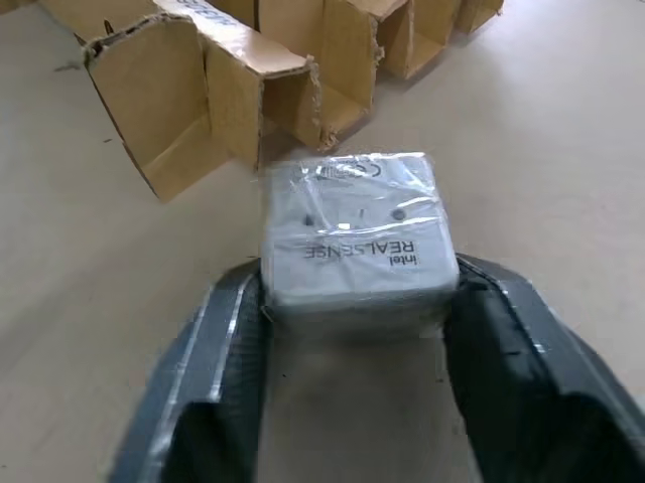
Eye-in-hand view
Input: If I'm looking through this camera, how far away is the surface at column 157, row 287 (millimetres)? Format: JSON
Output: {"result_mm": 105}
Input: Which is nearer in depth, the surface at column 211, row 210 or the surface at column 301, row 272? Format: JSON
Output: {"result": "surface at column 301, row 272"}
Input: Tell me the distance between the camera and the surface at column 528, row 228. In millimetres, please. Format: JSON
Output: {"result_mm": 116}
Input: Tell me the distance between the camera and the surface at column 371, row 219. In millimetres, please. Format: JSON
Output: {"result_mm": 88}
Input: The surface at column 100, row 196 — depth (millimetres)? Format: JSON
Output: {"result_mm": 119}
